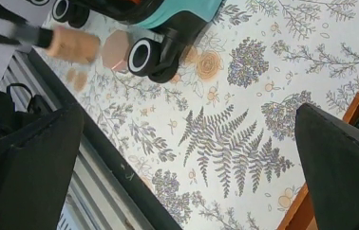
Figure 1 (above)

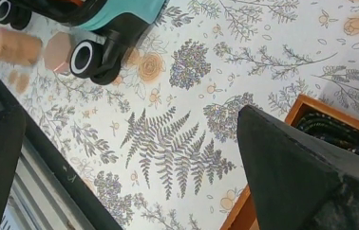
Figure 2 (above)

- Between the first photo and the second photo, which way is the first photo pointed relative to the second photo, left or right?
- Left
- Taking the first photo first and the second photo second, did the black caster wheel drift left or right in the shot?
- Left
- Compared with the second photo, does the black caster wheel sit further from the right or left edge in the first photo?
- Left
